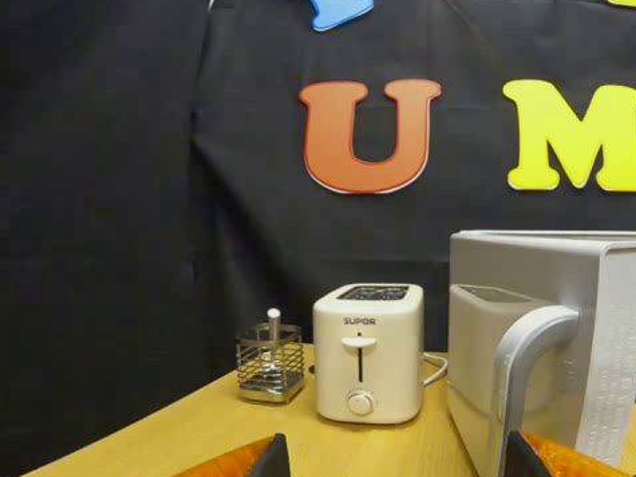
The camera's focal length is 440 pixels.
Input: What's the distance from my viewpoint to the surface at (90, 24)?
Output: about 27.0 inches
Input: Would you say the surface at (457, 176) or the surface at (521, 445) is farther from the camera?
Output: the surface at (457, 176)
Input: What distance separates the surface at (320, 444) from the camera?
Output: about 15.7 inches
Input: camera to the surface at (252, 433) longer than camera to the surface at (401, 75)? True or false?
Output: false
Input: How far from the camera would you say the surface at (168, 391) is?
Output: about 33.0 inches
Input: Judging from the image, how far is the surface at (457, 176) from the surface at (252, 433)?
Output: about 26.3 inches
